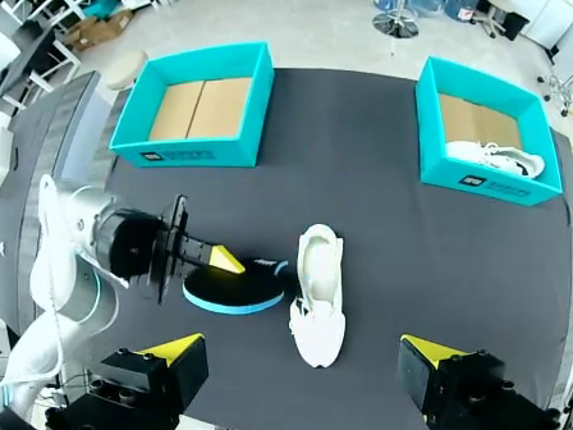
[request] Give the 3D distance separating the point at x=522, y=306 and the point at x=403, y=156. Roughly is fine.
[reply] 51 centimeters
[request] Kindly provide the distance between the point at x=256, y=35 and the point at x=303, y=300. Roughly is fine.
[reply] 212 centimeters
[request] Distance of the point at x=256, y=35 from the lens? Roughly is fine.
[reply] 182 centimeters
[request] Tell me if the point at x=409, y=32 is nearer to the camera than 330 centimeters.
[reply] yes
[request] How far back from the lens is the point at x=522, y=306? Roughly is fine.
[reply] 47 centimeters
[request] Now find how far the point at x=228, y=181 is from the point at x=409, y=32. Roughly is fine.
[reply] 206 centimeters
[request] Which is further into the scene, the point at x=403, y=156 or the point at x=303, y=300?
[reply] the point at x=403, y=156
